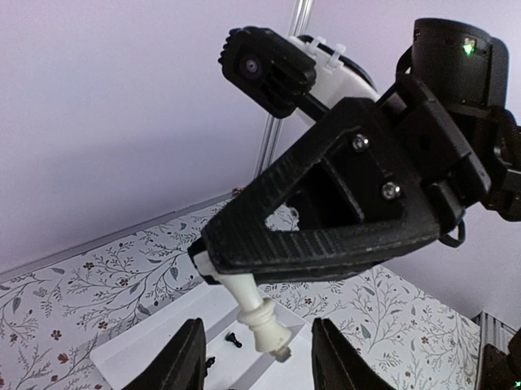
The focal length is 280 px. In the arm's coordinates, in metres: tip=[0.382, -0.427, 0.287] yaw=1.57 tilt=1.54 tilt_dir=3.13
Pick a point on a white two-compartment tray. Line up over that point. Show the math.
White two-compartment tray: pixel (241, 369)
Spot straight below the gripper: (259, 331)
Offset right in the image ≈ 0.039 m (measured parallel to the ground, though from here the point appears left of the landing spot)
Offset up in the image ≈ 0.117 m (measured parallel to the ground, though from here the point appears below the landing spot)
Image right, in the arm's axes = (cos(yaw), sin(yaw)) = (cos(1.57), sin(1.57)) = (0.001, 1.000)
Image up, in the arm's axes = (-sin(yaw), cos(yaw)) = (-1.000, 0.001)
Move = offset right × image right + offset up × image up = 0.039 × (0.001, 1.000) + 0.117 × (-1.000, 0.001) = (-0.117, 0.039) m
Goal = tip + move = (0.382, -0.427) + (-0.117, 0.039) = (0.265, -0.388) m
Distance to move = √((-0.117)² + 0.039²) = 0.123 m
Lined up before moving (within 0.02 m)? 0.123 ≥ 0.02, so no
